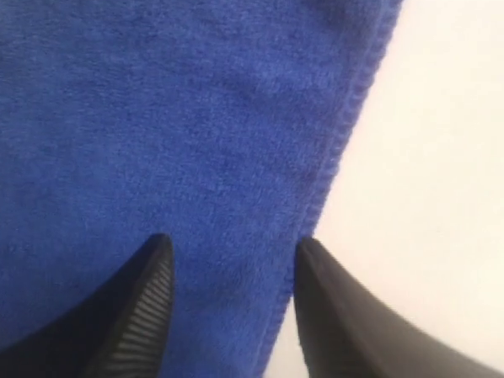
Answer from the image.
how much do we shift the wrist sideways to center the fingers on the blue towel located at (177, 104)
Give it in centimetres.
1.9 cm left.

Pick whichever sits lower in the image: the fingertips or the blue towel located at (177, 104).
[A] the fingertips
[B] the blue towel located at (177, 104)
A

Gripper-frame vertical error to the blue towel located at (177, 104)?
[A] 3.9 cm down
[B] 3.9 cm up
B

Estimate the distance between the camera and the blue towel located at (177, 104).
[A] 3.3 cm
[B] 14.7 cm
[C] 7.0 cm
B

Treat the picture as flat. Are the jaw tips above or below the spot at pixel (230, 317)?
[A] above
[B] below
A

